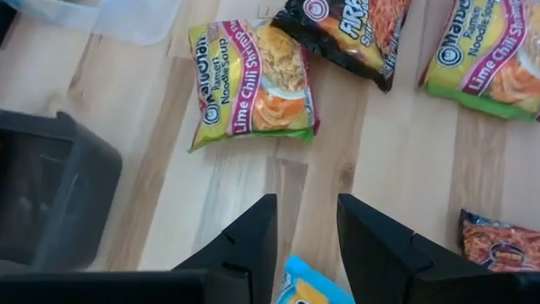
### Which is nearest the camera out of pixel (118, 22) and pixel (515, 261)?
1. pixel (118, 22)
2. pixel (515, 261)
2. pixel (515, 261)

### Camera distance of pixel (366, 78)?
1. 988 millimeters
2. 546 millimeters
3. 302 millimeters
3. 302 millimeters

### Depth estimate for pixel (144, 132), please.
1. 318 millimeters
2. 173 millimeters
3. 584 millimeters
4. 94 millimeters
1. 318 millimeters

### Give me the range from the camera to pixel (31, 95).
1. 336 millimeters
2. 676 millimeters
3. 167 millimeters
1. 336 millimeters

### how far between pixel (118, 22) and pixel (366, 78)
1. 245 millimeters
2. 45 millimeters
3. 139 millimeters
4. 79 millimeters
1. 245 millimeters

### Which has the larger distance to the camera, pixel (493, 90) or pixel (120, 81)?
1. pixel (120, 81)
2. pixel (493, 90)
1. pixel (120, 81)

